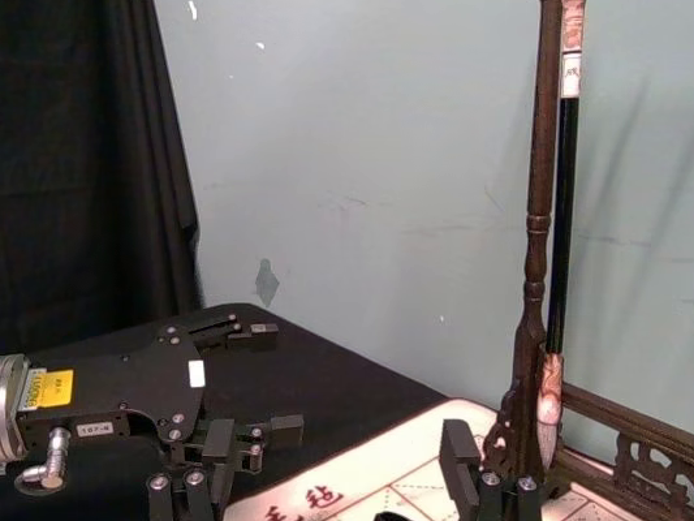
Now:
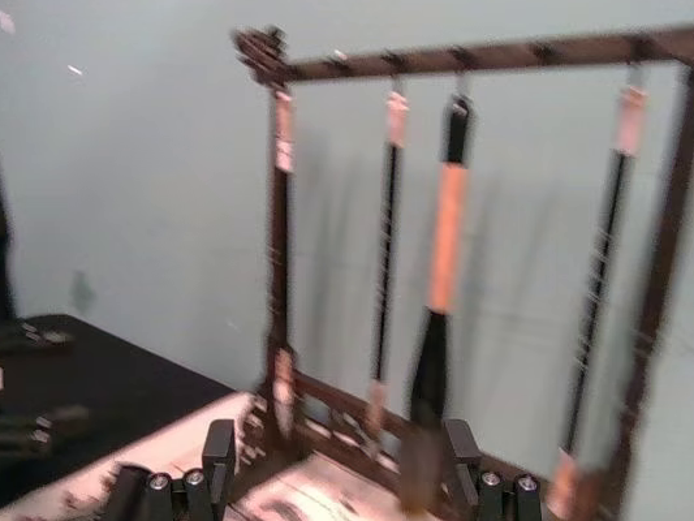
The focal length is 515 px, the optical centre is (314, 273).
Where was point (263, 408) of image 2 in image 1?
[508, 424]
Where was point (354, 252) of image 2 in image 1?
[634, 223]
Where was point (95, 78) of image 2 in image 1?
[281, 50]
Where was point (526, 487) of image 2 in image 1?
on the gripper
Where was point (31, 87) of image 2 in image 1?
[216, 73]
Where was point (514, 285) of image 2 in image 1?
out of view
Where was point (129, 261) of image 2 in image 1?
[317, 246]
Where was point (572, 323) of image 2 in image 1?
out of view
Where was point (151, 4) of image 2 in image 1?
out of view
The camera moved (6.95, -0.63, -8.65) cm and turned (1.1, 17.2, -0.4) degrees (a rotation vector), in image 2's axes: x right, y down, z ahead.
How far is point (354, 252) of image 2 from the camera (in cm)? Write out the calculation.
Match in image 1: (634, 223)
Lens distortion: small
With the camera's turn undone = (634, 223) rotated by (-1.1, -17.2, 0.4) degrees = (449, 240)
Parallax in x = 449 - 354 = 95 px
Pixels from centre = 449 - 314 = 135 px
Depth = (focal length * move right - pixels from centre * move ahead) / parallax = (515 * 6.95 - 135 * (-8.65)) / 95 = (3579.25 - (-1167.75)) / 95 = 4747 / 95 = 50.0 cm
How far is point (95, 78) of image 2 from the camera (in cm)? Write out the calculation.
Match in image 1: (281, 50)
Lens distortion: small
With the camera's turn undone = (281, 50) rotated by (-1.1, -17.2, 0.4) degrees = (120, 46)
Parallax in y = 46 - 78 = -32 px
Pixels from centre = 46 - 273 = -227 px
Depth = (focal length * move down - pixels from centre * move ahead) / parallax = (515 * (-0.63) - (-227) * (-8.65)) / (-32) = (-324.45 - 1963.55) / (-32) = -2288 / (-32) = 71.5 cm
